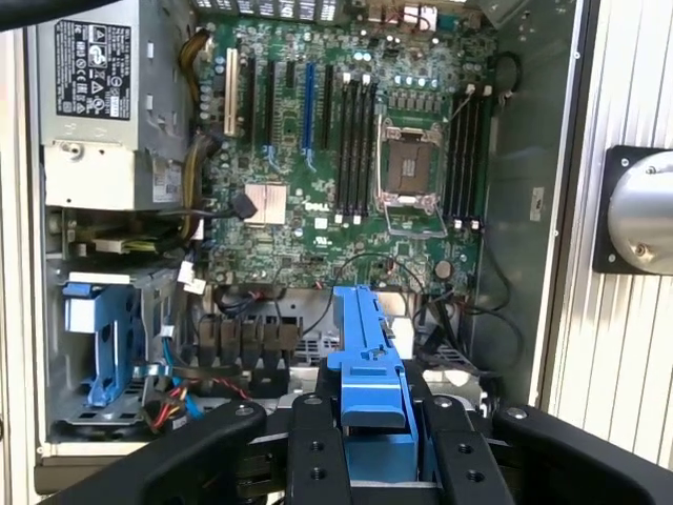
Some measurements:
The distance between the lens and the motherboard at (346, 158) is 46 centimeters.
The surface at (210, 148) has a depth from the camera of 37 centimeters.
The distance between the lens and the surface at (281, 87) is 44 centimeters.
The surface at (648, 350) is more remote from the camera than the surface at (251, 437) by 45 centimeters.
Looking at the surface at (433, 148) and the surface at (148, 24), what sits nearer the lens is the surface at (148, 24).
distance from the surface at (281, 87) to the motherboard at (346, 158) is roughly 10 centimeters
